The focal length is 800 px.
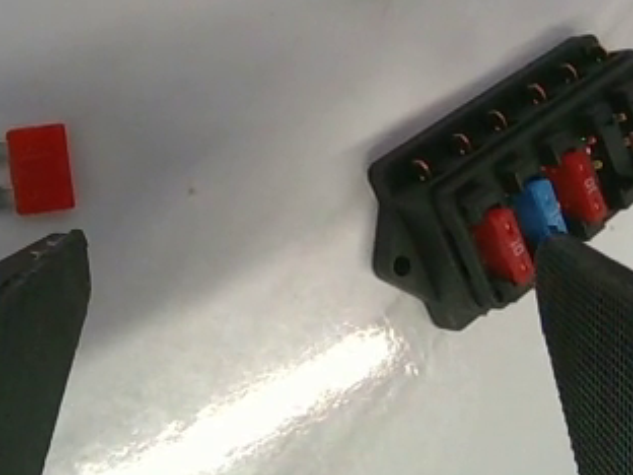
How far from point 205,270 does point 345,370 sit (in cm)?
4.9

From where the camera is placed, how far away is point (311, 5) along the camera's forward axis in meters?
0.205

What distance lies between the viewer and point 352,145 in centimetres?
21.4

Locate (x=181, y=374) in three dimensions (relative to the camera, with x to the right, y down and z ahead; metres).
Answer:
(-0.032, 0.032, 0.194)

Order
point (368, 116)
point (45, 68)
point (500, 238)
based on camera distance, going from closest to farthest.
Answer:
point (45, 68) → point (500, 238) → point (368, 116)

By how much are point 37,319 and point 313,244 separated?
93mm

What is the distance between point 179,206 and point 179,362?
0.122 ft

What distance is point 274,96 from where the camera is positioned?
201mm

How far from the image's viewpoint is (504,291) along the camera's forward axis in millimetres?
204

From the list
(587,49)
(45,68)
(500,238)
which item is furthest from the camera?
(587,49)

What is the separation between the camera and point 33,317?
0.126m

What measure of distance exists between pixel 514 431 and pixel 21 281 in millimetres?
174

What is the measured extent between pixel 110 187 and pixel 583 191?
120 mm

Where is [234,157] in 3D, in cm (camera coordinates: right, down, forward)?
(-2.0, -2.0, 19.7)

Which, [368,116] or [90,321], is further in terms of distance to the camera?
[368,116]

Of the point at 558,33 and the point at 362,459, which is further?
the point at 558,33

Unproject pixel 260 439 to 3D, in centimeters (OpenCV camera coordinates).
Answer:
(-1.4, 5.0, 20.6)

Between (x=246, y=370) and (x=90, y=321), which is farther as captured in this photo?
(x=246, y=370)

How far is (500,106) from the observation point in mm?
227

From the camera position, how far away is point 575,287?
5.14 inches

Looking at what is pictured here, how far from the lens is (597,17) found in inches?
10.19

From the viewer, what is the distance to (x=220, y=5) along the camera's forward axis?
19.2 cm
